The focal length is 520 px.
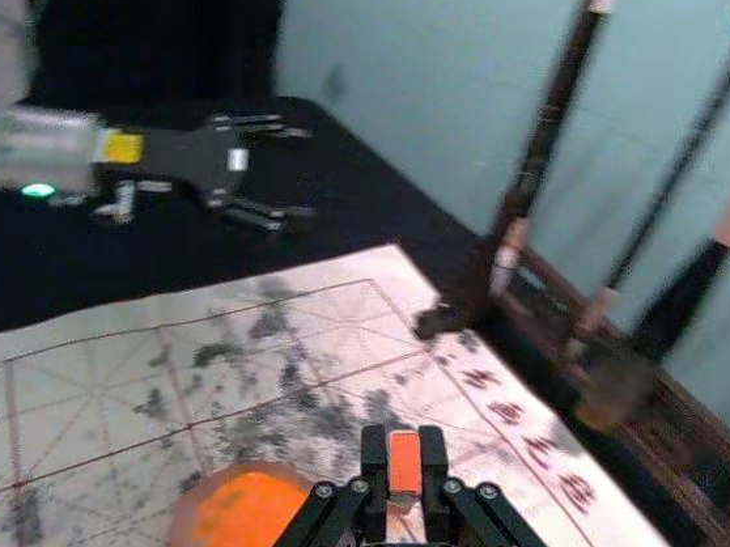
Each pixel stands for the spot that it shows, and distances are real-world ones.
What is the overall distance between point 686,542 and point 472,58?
46.7cm

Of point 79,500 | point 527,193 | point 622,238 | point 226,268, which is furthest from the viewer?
point 226,268

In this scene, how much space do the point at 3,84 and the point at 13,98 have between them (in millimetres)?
10

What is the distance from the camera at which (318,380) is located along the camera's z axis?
39.4cm

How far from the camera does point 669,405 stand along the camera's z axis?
29.2 cm

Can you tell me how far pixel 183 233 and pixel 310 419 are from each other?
0.818 feet

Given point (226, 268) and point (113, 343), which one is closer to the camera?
point (113, 343)

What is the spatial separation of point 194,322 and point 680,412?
0.35 m

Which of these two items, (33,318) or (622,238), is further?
(622,238)

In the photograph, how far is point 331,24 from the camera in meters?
0.77

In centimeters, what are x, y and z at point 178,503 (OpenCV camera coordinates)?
(-11.1, 13.7, 30.6)

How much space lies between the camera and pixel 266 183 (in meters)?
0.61

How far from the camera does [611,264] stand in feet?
1.48

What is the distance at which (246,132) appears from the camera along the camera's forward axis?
1.292 feet

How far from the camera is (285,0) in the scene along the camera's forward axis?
87.6 cm

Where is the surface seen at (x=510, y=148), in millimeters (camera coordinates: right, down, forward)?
(149, -128, 524)

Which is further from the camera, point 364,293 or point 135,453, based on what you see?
point 364,293

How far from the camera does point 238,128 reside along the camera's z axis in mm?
391

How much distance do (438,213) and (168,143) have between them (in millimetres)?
339

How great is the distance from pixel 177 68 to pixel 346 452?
807 mm

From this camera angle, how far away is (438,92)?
23.61 inches

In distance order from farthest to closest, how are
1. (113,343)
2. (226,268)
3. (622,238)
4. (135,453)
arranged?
(226,268) > (622,238) > (113,343) > (135,453)

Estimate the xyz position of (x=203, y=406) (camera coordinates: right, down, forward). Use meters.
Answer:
(-0.112, 0.092, 0.360)
